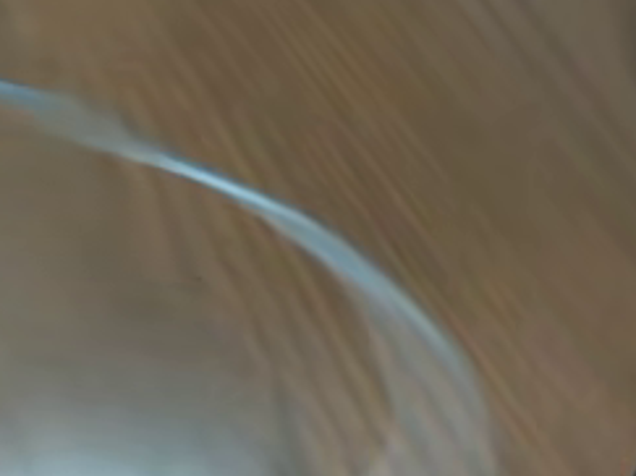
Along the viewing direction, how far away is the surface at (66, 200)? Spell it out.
Forty-five centimetres
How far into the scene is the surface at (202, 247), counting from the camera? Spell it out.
Forty-three centimetres
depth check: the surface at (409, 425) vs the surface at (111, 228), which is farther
The surface at (111, 228)
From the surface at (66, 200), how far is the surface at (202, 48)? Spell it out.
Eleven centimetres
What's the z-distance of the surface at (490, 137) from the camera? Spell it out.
Forty-two centimetres
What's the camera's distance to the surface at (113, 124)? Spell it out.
Forty-six centimetres
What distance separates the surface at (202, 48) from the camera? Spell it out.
Forty-six centimetres
